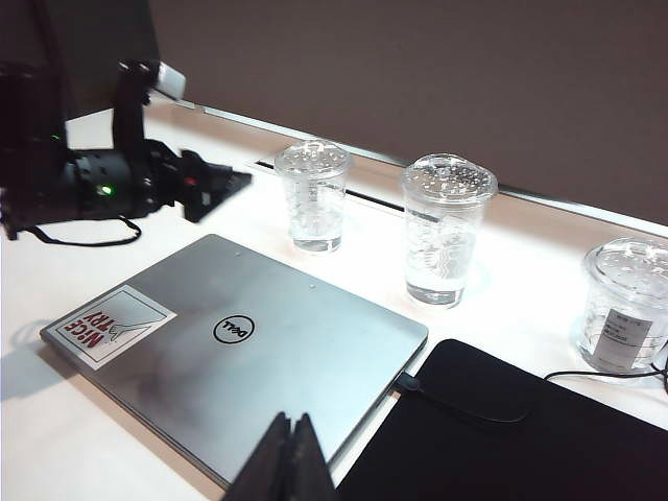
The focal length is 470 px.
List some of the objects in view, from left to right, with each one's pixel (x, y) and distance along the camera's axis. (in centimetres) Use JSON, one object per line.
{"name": "silver Dell laptop", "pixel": [218, 337], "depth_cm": 46.5}
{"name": "clear plastic cup", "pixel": [313, 171], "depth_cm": 55.3}
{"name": "clear plastic cup", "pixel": [447, 196], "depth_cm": 44.7}
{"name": "black mat", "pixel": [570, 445], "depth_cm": 38.1}
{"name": "clear plastic cup", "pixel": [625, 327], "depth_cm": 40.0}

